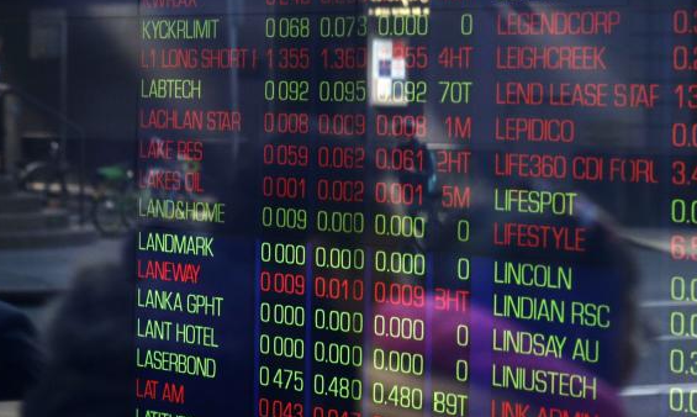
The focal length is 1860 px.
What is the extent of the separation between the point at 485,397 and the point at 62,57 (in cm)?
192

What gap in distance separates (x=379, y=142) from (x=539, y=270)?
556 millimetres

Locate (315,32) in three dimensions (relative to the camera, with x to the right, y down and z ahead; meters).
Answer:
(-0.08, -0.41, 4.35)

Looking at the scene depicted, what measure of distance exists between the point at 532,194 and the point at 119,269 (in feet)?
4.93

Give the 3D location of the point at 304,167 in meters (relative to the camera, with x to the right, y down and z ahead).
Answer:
(-0.10, -0.10, 4.39)

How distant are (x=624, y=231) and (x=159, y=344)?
5.23 feet

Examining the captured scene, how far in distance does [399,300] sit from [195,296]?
747 mm

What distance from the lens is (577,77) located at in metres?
3.72

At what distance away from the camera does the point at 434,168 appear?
402cm

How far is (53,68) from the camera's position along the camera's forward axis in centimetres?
532

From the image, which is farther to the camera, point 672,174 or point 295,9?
point 295,9

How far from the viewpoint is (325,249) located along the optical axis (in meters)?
4.36

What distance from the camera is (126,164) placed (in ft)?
16.2

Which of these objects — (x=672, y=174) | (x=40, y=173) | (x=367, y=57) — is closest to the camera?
(x=672, y=174)

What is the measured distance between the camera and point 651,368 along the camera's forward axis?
11.7 ft

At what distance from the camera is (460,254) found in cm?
398

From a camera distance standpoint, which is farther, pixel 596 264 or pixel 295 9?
pixel 295 9

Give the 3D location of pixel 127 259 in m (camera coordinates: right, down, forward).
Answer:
(-0.58, 0.13, 4.92)

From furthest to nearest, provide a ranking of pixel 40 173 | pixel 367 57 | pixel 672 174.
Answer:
pixel 40 173
pixel 367 57
pixel 672 174

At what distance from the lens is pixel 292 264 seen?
4.44 metres

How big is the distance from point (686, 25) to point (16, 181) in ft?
8.58

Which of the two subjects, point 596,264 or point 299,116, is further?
point 299,116

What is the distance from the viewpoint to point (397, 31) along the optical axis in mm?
4139
